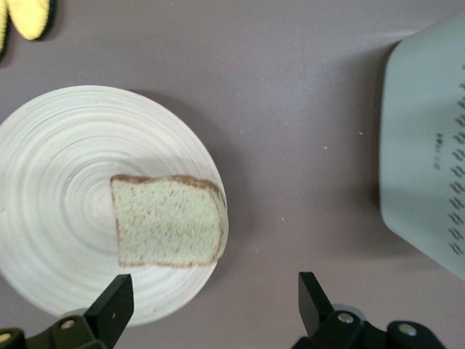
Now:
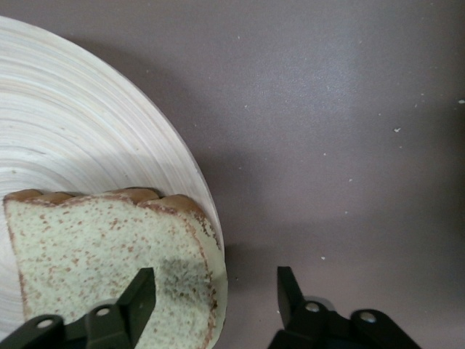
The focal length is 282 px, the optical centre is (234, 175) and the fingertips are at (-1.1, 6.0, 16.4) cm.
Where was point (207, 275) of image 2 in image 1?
[219, 218]
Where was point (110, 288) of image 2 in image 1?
[167, 227]
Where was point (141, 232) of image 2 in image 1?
[186, 197]
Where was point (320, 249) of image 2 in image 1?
[281, 214]
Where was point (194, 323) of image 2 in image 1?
[211, 242]
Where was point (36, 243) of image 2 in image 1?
[127, 203]
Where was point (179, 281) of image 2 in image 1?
[204, 222]
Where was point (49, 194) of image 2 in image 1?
[133, 177]
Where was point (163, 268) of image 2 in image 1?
[196, 216]
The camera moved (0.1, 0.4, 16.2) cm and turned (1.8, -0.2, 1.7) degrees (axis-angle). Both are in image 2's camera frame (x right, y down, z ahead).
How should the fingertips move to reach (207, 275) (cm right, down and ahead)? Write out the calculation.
In image 1: (219, 218)
Lens distortion: small
Without the rotation = (219, 218) rotated by (-1.8, 0.2, -1.7) degrees = (221, 228)
Disparity in y = 228 - 275 = -47 px
Pixels from centre = 228 - 175 = 53 px
Depth = (focal length * move down - pixels from centre * move ahead) / disparity = (282 * 0.4 - 53 * 16.2) / (-47) = (112.8 - 858.6) / (-47) = -745.8 / (-47) = 15.9 cm
Right of the camera = (x - centre x) * depth / focal length = (207 - 234) * 15.9 / 282 = -1.5 cm
Down from the camera = (y - centre y) * depth / focal length = (275 - 175) * 15.9 / 282 = 5.6 cm
Offset = (right, down, depth) - fingertips = (-1.5, 5.6, 15.9) - (-1.1, 6.0, 16.4) = (-0.4, -0.4, -0.5) cm
If I closed now, would that point be between the fingertips? yes
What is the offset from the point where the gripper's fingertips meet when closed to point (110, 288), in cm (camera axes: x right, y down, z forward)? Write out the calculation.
In image 1: (167, 227)
Lens distortion: small
Without the rotation = (167, 227) rotated by (-1.8, 0.2, -1.7) degrees = (169, 238)
Disparity in x = 169 - 110 = 59 px
Pixels from centre = 169 - 234 = -65 px
Depth = (focal length * move right - pixels from centre * move ahead) / disparity = (282 * 0.1 - (-65) * 16.2) / 59 = (28.2 - (-1053)) / 59 = 1081.2 / 59 = 18.3 cm
Right of the camera = (x - centre x) * depth / focal length = (110 - 234) * 18.3 / 282 = -8.0 cm
Down from the camera = (y - centre y) * depth / focal length = (288 - 175) * 18.3 / 282 = 7.3 cm
Offset = (right, down, depth) - fingertips = (-8.0, 7.3, 18.3) - (-1.1, 6.0, 16.4) = (-6.9, 1.3, 1.9) cm
If I closed now, would that point be between the fingertips? no
